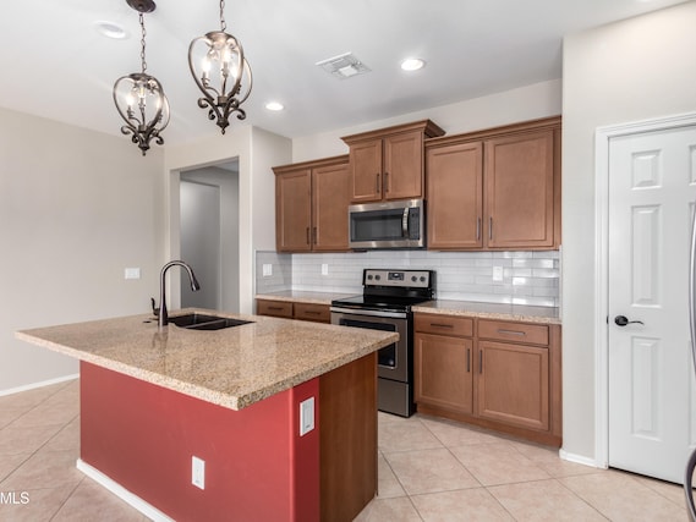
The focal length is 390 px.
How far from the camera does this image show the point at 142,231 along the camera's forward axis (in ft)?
14.8

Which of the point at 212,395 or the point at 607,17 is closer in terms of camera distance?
the point at 212,395

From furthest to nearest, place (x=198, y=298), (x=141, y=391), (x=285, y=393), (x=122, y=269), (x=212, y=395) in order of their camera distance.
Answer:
(x=198, y=298) → (x=122, y=269) → (x=141, y=391) → (x=285, y=393) → (x=212, y=395)

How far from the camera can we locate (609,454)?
238cm

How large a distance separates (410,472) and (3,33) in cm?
357

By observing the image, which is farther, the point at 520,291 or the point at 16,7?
the point at 520,291

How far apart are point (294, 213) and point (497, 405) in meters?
2.62

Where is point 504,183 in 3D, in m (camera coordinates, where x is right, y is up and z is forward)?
(1.16, 0.57, 2.98)

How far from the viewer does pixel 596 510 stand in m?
2.02

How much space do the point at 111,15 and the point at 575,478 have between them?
3668 millimetres

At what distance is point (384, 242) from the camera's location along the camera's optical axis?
349cm

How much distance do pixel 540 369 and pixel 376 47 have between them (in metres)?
2.35

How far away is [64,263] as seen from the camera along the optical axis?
3.83 meters

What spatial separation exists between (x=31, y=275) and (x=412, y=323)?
3.56m

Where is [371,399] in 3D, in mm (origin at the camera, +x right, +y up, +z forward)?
(115, -701, 2002)

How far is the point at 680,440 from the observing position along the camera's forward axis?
2.20 meters

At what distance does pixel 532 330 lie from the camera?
2649 millimetres

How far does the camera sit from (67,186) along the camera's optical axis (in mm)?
3856

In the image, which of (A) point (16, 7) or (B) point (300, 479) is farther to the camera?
(A) point (16, 7)

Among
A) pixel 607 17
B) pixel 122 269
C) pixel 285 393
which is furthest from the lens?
pixel 122 269

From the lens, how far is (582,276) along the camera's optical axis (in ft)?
7.97

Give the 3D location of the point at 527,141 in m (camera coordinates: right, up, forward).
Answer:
(1.29, 0.86, 2.89)

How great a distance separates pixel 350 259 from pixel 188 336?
2405 millimetres
